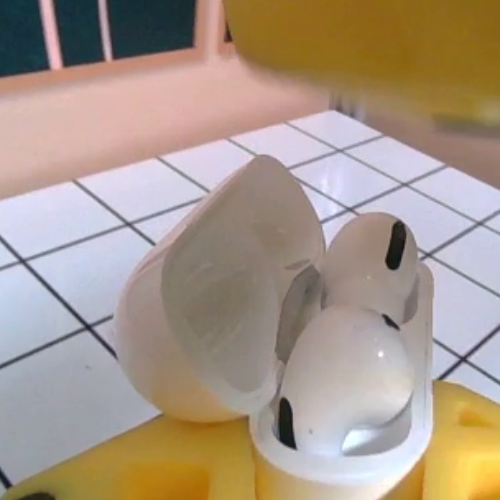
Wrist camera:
Is the charging case located at (209, 301) positioned on the right or on the left of the white earbuds located at (347, 384), as seen in the image?
left
Is the white earbuds located at (347, 384) slimmer than 3.1 centimetres? Write 1 for yes and 0 for no.
1
